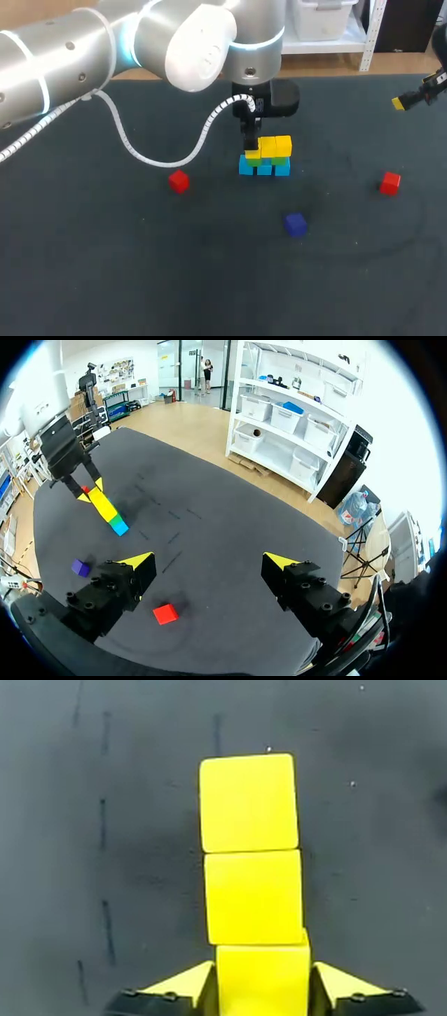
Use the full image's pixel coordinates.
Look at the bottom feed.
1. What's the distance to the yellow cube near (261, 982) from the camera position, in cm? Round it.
Approx. 9 centimeters.
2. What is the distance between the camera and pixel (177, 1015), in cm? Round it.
Approx. 7 centimeters.
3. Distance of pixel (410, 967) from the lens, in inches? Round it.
Approx. 6 inches.
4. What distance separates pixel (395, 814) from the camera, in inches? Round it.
Approx. 7 inches.
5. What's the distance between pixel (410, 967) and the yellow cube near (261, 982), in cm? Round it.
Approx. 13 centimeters.
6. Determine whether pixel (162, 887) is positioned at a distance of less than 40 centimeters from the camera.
Yep.
